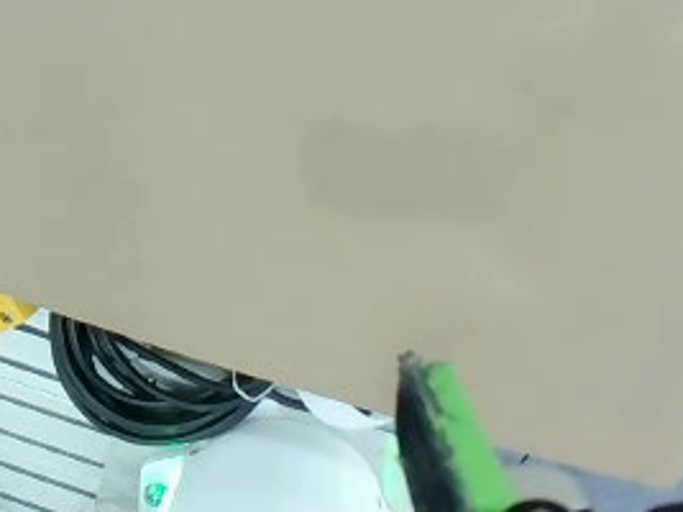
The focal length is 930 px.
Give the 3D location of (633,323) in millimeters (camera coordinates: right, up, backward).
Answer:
(135, -33, -413)

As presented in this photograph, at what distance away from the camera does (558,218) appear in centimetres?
39.4

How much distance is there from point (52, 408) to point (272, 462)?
0.550ft

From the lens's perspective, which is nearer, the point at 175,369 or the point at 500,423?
the point at 500,423

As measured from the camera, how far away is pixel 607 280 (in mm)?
405

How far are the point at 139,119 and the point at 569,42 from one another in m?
0.183

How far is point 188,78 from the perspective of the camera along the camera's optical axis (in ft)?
1.227

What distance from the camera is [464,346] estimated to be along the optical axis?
16.56 inches

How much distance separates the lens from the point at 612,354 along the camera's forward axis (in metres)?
0.419

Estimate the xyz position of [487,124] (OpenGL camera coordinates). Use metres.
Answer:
(0.061, 0.053, -0.378)

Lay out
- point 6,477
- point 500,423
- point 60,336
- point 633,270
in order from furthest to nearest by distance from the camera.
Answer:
point 6,477
point 60,336
point 500,423
point 633,270

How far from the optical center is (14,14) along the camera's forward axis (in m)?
0.364

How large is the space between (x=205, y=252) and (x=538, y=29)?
0.565 feet

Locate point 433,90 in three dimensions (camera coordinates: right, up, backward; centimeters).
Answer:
(3.9, 6.6, -37.3)

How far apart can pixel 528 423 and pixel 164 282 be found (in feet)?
0.607

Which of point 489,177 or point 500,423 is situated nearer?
point 489,177

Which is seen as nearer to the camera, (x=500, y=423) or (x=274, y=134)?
(x=274, y=134)

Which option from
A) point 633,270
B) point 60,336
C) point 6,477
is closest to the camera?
point 633,270

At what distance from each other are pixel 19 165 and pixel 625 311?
28.2cm

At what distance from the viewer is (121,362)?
56.7cm

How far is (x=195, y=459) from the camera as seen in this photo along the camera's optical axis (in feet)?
1.868

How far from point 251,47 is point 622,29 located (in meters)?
0.153

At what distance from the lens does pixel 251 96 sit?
1.234 feet
